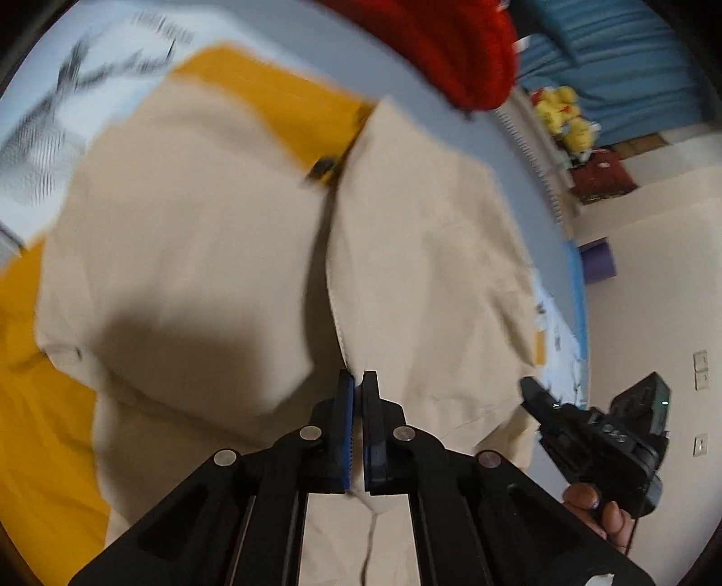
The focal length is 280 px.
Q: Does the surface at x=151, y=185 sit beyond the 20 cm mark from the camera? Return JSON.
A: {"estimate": false}
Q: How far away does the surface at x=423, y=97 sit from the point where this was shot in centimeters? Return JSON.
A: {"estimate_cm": 40.2}
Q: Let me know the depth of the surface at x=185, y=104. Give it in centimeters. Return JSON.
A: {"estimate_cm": 11.4}
